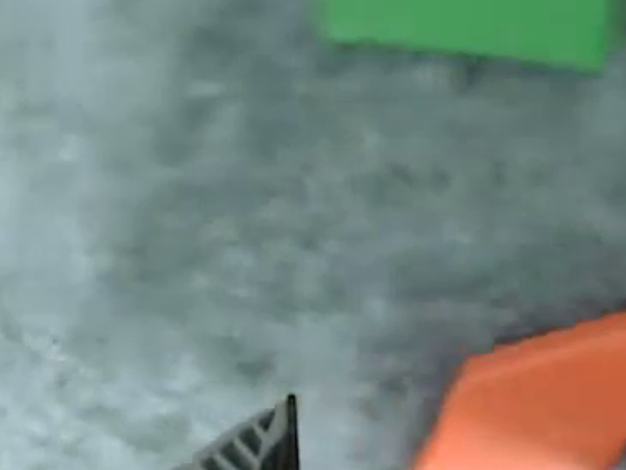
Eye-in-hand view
Input: Not the pixel distance, the real one: how far is point (11,19) from point (484,232)? [millimetres] Tell me briefly.
Output: Roughly 84 mm.
Input: Is it more than 200 mm from the camera to point (11,19)? (Y/N)
Output: N
Input: Tell me the distance from the camera to point (484,232). [millimetres] Tell me briefly.
Output: About 118 mm from the camera.
Input: For point (206,290) and point (460,2), whose distance to the camera is larger? Tell me briefly.
Output: That's point (206,290).
